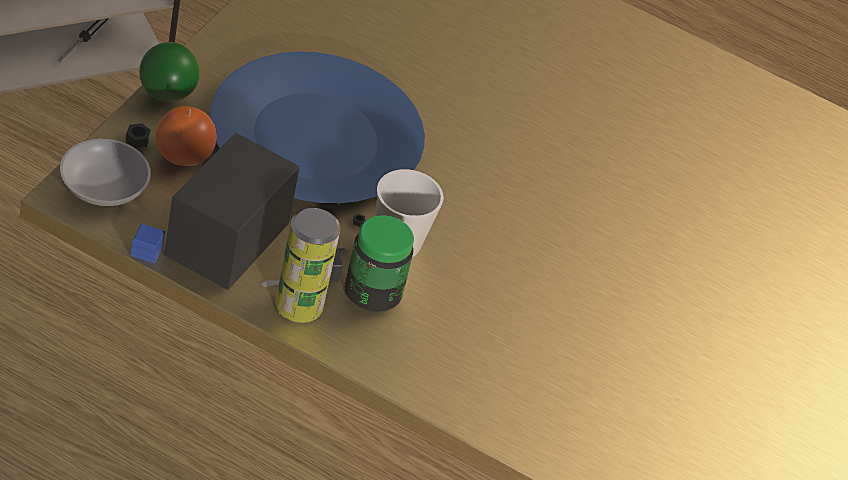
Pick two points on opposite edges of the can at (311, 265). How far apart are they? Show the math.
True size ≈ 5.2 cm
Opposite edges: (283, 260), (331, 270)
Size in the image = √((331 − 283)² + (270 − 260)²) = 49 px
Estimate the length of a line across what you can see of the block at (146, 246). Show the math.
True size ≈ 3.7 cm
Opposite edges: (142, 259), (153, 227)
Size in the image = √((153 − 142)² + (259 − 227)²) = 34 px
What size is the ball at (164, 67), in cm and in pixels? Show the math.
True size ≈ 6.9 cm
Opposite edges: (148, 51), (190, 93)
Size in the image = √((190 − 148)² + (93 − 51)²) = 59 px
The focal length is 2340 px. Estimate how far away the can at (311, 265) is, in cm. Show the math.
Depth = focal length × true size / size in the image = 2340 × 5.2 / 49 = 248.3 cm
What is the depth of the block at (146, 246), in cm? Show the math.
Depth = focal length × true size / size in the image = 2340 × 3.7 / 34 = 254.6 cm
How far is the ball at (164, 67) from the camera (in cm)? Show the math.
Depth = focal length × true size / size in the image = 2340 × 6.9 / 59 = 273.7 cm
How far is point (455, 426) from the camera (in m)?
2.495
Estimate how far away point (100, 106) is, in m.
3.967
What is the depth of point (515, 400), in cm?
253.5
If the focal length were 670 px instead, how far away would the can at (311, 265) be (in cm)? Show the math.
Depth = focal length × true size / size in the image = 670 × 5.2 / 49 = 71.1 cm
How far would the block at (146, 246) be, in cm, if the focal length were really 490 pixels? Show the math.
Depth = focal length × true size / size in the image = 490 × 3.7 / 34 = 53.3 cm
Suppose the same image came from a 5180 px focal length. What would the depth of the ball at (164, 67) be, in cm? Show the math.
Depth = focal length × true size / size in the image = 5180 × 6.9 / 59 = 605.8 cm
